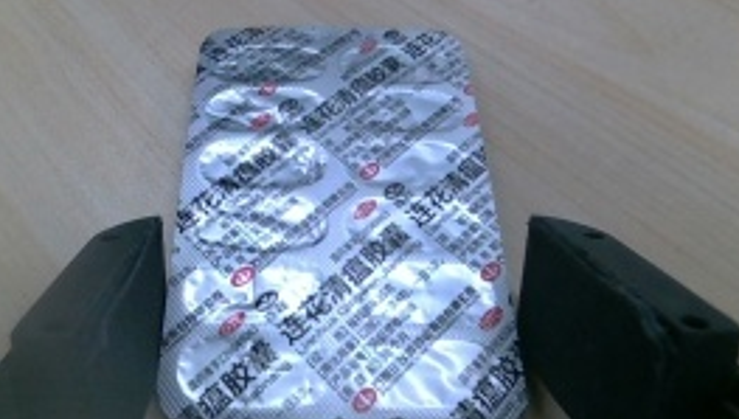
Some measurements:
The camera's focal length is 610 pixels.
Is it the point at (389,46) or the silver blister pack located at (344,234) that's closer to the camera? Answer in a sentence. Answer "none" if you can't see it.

The nearer one is the silver blister pack located at (344,234).

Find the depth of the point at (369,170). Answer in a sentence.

The depth is 10.0 centimeters.

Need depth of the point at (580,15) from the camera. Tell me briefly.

15.9 centimeters or so.

